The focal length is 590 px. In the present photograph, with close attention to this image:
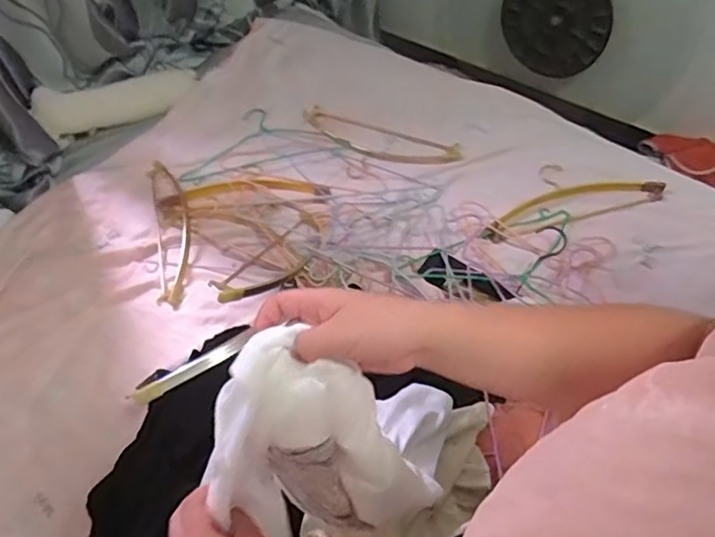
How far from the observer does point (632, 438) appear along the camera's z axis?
242 millimetres

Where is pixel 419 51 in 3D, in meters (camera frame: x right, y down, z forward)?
(0.206, -0.721, 1.951)

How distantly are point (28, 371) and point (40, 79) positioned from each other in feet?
2.154

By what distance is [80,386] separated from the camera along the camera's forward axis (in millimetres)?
1019

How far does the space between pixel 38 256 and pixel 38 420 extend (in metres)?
0.354

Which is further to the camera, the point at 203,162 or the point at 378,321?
the point at 203,162

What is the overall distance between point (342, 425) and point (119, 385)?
713mm

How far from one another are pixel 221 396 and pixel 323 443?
0.268 feet

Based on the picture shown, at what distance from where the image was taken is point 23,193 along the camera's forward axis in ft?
4.097

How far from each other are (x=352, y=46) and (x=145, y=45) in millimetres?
497

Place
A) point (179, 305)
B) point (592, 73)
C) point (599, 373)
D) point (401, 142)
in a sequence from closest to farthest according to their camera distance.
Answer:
point (599, 373) < point (179, 305) < point (401, 142) < point (592, 73)

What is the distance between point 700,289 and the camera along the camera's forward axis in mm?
1018

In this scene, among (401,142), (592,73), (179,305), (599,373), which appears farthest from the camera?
(592,73)

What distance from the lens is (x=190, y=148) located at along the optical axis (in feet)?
4.273

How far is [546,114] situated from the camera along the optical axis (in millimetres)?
1253

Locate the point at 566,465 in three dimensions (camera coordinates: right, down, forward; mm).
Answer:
(91, 86, 255)

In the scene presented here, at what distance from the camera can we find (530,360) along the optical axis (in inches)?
15.82

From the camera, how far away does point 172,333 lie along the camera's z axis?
106.2 centimetres

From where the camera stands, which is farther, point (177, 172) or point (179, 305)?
point (177, 172)

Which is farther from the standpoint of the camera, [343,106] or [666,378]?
[343,106]

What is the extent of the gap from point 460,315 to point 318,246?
70.5 centimetres

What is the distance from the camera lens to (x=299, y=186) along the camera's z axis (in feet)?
3.861

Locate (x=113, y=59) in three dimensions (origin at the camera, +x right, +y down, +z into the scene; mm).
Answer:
(-550, -472, 1324)
